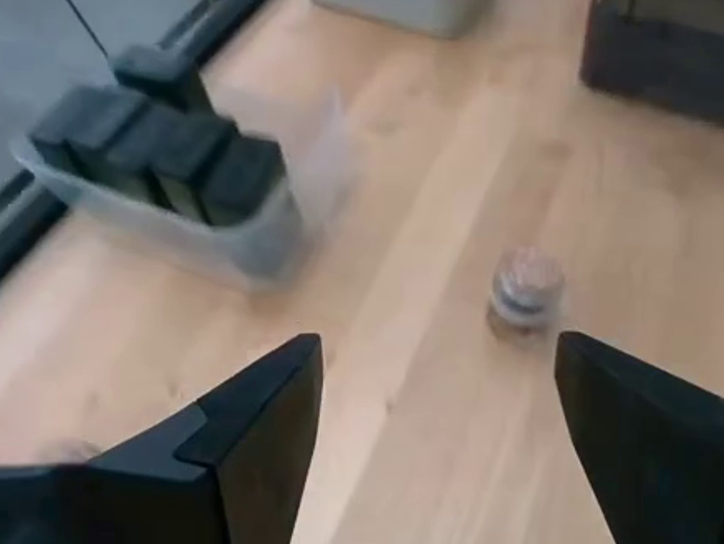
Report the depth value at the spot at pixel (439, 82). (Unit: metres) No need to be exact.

0.48 m

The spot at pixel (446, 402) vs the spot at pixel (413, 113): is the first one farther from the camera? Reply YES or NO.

NO

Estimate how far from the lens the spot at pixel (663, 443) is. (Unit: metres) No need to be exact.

0.07 m

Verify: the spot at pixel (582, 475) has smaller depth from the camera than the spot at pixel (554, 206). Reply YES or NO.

YES

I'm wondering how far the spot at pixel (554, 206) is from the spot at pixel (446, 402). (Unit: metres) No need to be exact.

0.17 m

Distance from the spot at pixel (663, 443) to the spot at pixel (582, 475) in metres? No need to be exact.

0.26 m

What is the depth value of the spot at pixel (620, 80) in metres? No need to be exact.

0.43 m

